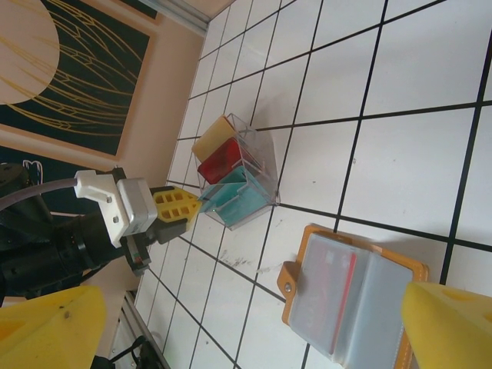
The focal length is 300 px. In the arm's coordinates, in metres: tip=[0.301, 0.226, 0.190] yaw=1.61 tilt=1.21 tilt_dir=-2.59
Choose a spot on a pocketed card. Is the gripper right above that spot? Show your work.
Pocketed card: pixel (327, 288)
Spot straight below the gripper: (480, 321)
Error right in the picture ≈ -0.104 m
Error up in the picture ≈ 0.034 m
Picture right, in the arm's axes = (cos(yaw), sin(yaw)) = (cos(1.61), sin(1.61)) = (-0.039, 0.999)
Picture up, in the arm's axes = (-sin(yaw), cos(yaw)) = (-0.999, -0.039)
Move = error right × picture right + error up × picture up = -0.104 × (-0.039, 0.999) + 0.034 × (-0.999, -0.039) = (-0.030, -0.105) m
Goal = tip + move = (0.301, 0.226) + (-0.030, -0.105) = (0.271, 0.121) m
Distance to move = √((-0.030)² + (-0.105)²) = 0.109 m
Lined up (within 0.02 m)? 0.109 ≥ 0.02, so no
